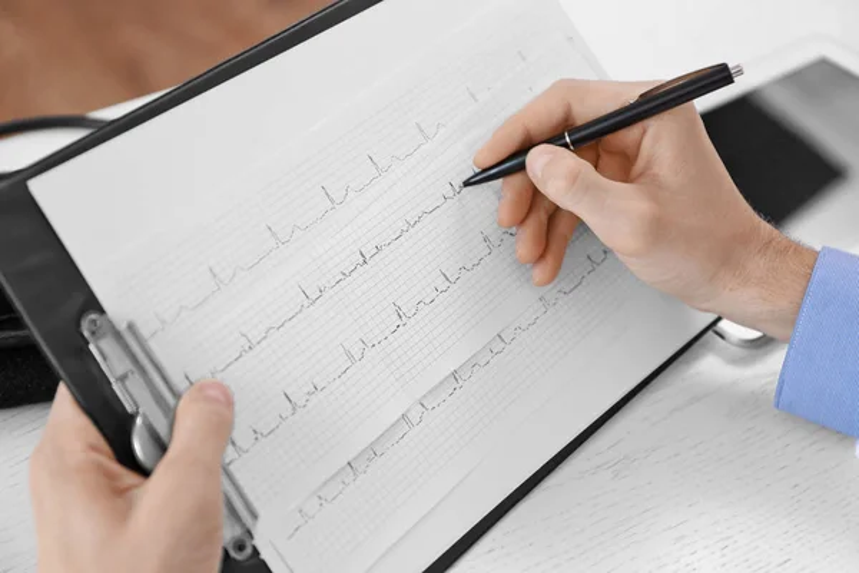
the black pen located at (623, 118)_width = 0.3 inches
depth of the metal clipboard clip located at (158, 416) = 18.4 inches
the black pen located at (623, 118) depth value = 21.1 inches
bigger (the metal clipboard clip located at (158, 416) or the black pen located at (623, 118)) = The black pen
the pen clip located at (685, 79) distance from lens = 20.9 inches
